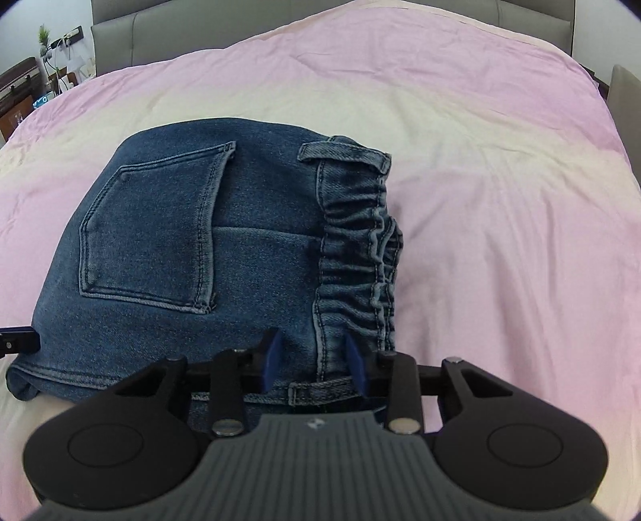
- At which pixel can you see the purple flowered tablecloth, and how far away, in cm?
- I can't find the purple flowered tablecloth in this picture.
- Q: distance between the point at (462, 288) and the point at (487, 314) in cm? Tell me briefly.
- Roughly 2.5 cm.
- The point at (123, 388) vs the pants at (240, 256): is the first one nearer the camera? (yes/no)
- yes
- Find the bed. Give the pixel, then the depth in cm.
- (460, 140), 29.8 cm
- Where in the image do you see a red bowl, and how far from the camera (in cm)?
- I don't see the red bowl anywhere in the frame.
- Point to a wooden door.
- I can't spot any wooden door.
